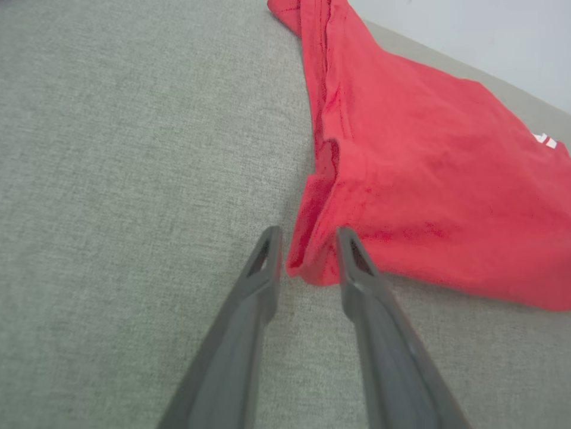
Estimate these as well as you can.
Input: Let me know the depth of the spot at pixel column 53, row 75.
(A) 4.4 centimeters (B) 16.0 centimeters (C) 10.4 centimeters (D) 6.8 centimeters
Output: (B)
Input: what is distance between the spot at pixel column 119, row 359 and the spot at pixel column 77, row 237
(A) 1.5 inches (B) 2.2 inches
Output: (B)
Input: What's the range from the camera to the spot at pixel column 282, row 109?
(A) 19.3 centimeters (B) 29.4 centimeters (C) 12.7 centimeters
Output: (A)
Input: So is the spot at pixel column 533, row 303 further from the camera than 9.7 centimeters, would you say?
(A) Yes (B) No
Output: (A)
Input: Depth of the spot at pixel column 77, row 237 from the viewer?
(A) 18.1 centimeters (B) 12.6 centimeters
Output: (B)
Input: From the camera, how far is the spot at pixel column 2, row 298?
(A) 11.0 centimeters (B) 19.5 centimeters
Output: (A)
